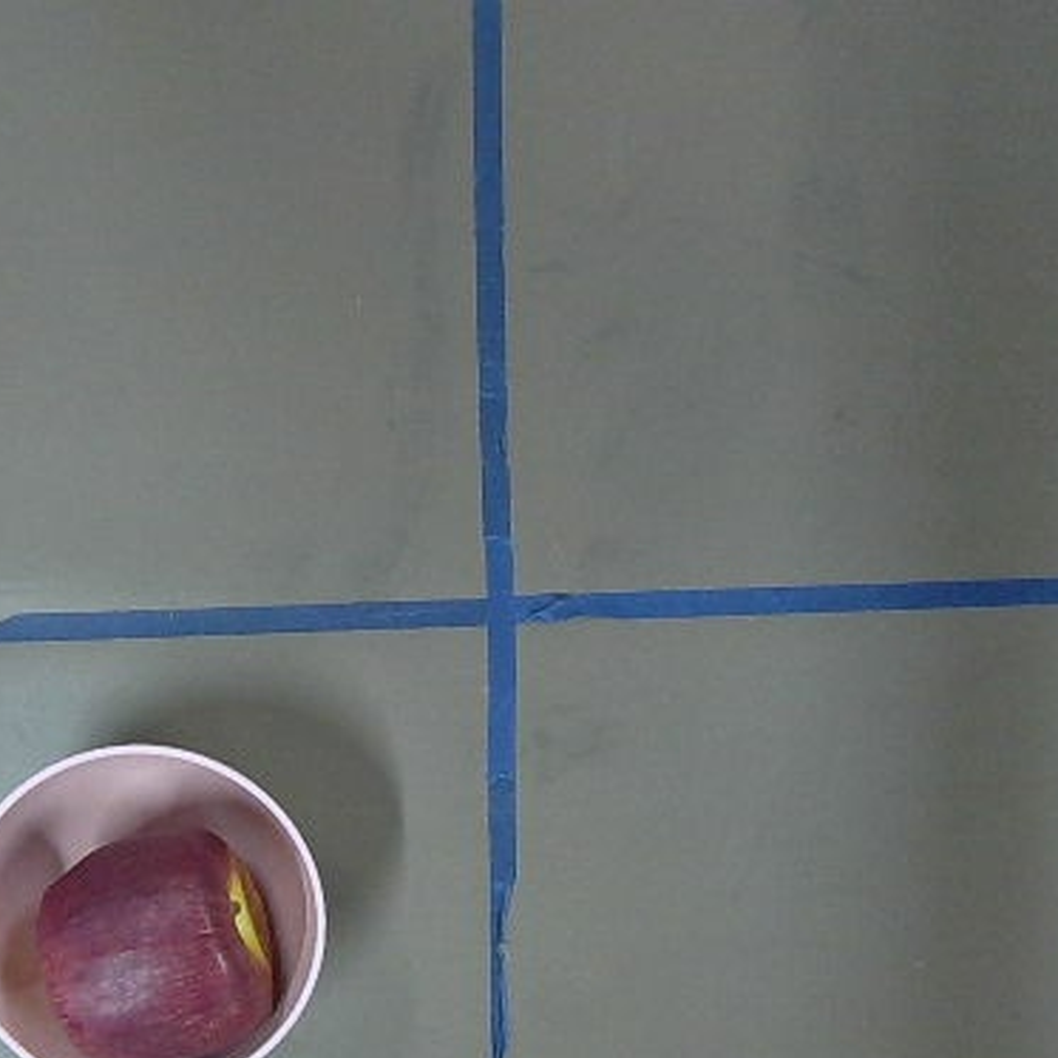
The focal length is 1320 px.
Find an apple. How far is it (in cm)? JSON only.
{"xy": [157, 951], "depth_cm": 42.0}
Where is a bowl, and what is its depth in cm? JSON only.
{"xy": [4, 858], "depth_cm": 43.6}
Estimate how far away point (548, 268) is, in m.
0.453
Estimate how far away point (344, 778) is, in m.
0.477
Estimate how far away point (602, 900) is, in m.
0.487
